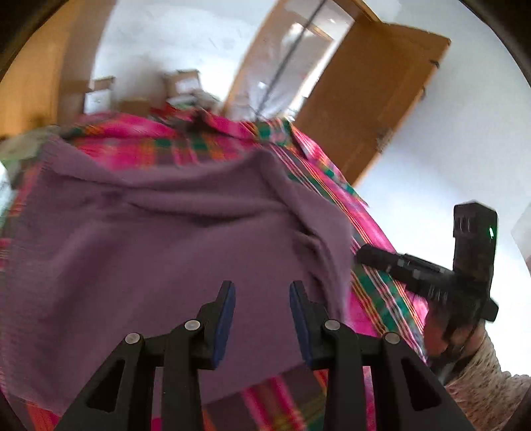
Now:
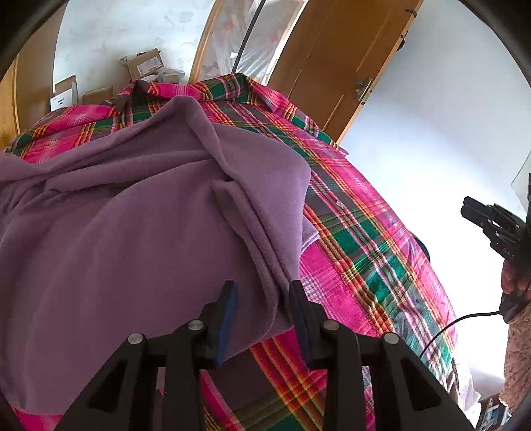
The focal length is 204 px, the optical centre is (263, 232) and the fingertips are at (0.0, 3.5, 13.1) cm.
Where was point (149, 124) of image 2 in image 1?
[234, 168]
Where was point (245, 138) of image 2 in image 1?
[310, 196]
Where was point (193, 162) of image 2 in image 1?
[274, 212]
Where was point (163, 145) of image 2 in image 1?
[240, 188]
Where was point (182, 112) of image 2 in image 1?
[257, 161]
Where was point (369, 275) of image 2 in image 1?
[382, 311]
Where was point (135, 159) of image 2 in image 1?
[216, 196]
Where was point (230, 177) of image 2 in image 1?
[310, 233]
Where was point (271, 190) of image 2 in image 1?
[338, 247]
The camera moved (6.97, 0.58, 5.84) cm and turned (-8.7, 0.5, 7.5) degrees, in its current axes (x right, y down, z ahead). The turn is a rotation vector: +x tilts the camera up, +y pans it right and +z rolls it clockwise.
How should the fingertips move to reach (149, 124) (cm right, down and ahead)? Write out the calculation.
Match in image 1: (234, 168)
Lens distortion: too large to triangulate
Estimated depth ≈ 16.5 cm
Right of the camera ≈ -11.8 cm
Down from the camera ≈ -11.2 cm
Offset = (right, down, depth) - fingertips = (-11.8, -11.2, 16.5) - (0.0, 3.5, 13.1) = (-11.8, -14.7, 3.4) cm
If I closed now, would that point be between the fingertips? no
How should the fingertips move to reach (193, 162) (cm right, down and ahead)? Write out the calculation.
Match in image 1: (274, 212)
Lens distortion: too large to triangulate
Estimated depth ≈ 15.2 cm
Right of the camera ≈ -5.7 cm
Down from the camera ≈ -5.7 cm
Offset = (right, down, depth) - fingertips = (-5.7, -5.7, 15.2) - (0.0, 3.5, 13.1) = (-5.7, -9.2, 2.1) cm
If I closed now, would that point be between the fingertips? no
